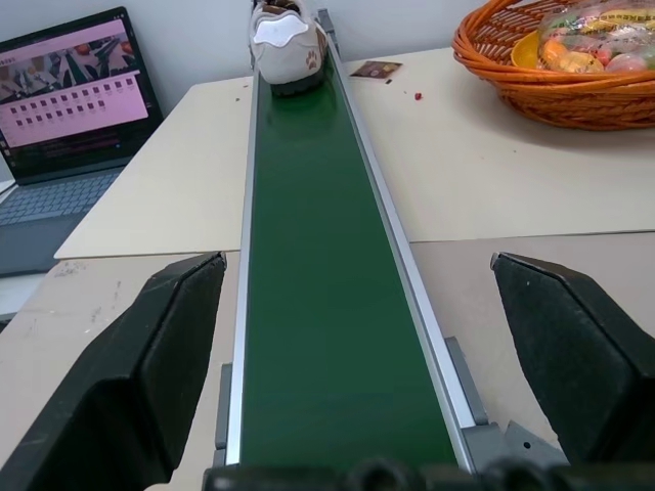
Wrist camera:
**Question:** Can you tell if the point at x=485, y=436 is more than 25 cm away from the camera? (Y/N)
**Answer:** N.

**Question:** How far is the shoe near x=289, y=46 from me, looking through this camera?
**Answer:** About 35.0 cm.

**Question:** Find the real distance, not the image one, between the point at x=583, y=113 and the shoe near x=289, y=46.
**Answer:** About 25.6 cm.

